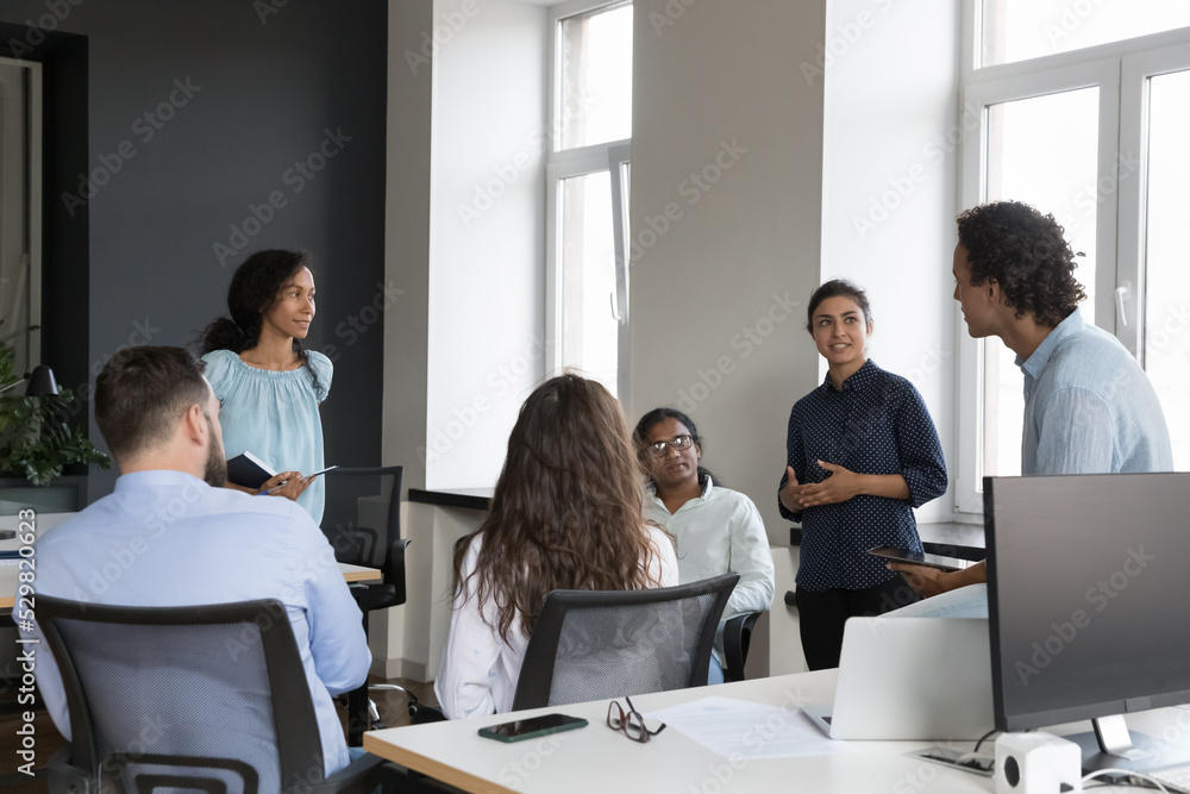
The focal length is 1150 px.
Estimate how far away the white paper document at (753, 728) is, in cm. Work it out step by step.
Endpoints: (650, 715), (835, 746)
True span ≈ 25.1 cm
Span in pixels = √((835 − 650)² + (746 − 715)²) = 188 px
Depth = focal length × true span ÷ span in pixels = 1150 × 25.1 ÷ 188 = 153.5 cm
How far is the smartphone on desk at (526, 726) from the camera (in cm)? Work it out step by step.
Endpoints: (483, 737), (581, 718)
True span ≈ 12.8 cm
Span in pixels = √((581 − 483)² + (737 − 718)²) = 100 px
Depth = focal length × true span ÷ span in pixels = 1150 × 12.8 ÷ 100 = 147.2 cm
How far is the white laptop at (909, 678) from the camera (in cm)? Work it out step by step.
Endpoints: (803, 708), (993, 708)
True span ≈ 24.8 cm
Span in pixels = 993 − 803 = 190 px
Depth = focal length × true span ÷ span in pixels = 1150 × 24.8 ÷ 190 = 150.1 cm
